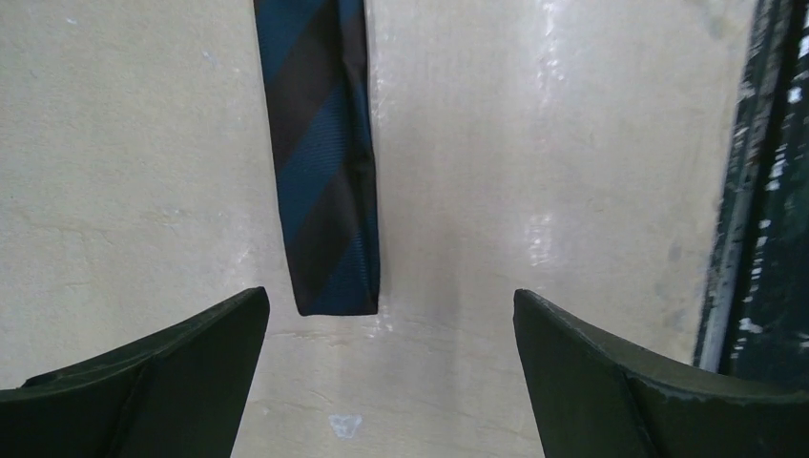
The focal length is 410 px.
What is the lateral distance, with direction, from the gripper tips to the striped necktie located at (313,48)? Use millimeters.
34 mm to the left.
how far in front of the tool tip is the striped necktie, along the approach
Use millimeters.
Still 95 mm.
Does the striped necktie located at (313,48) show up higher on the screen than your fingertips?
Yes.
